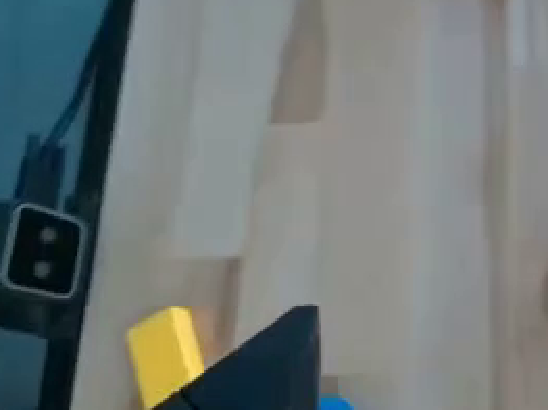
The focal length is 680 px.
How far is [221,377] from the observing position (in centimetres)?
8.0

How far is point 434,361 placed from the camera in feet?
0.933

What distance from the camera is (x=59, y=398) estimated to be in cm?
37.9

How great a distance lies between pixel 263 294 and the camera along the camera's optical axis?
13.12 inches

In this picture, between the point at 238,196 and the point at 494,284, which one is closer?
the point at 494,284

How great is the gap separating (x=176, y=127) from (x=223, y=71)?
4.1 cm

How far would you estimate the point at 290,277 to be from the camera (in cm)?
32.8

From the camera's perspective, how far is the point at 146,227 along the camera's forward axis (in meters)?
0.378

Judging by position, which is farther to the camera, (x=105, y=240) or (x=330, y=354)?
(x=105, y=240)

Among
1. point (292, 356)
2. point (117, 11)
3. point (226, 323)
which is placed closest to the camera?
point (292, 356)

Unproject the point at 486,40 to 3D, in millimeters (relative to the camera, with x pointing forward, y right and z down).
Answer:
(314, 102, -79)

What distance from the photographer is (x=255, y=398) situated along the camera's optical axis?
74 millimetres

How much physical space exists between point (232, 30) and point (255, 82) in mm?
39

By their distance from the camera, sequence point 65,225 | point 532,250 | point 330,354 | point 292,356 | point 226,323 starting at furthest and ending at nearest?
point 65,225, point 226,323, point 330,354, point 532,250, point 292,356

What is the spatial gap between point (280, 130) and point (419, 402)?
155mm

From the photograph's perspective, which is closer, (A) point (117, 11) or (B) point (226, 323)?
(B) point (226, 323)

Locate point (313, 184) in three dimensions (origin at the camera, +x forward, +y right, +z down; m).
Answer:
(0.337, 0.021, -0.010)

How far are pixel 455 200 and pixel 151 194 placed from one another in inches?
6.68

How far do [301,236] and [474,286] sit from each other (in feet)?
0.293

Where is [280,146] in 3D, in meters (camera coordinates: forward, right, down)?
(0.353, 0.004, -0.030)

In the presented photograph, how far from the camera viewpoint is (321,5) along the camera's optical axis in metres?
0.366

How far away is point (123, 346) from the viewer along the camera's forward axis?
0.363 metres

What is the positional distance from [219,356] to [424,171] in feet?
0.437
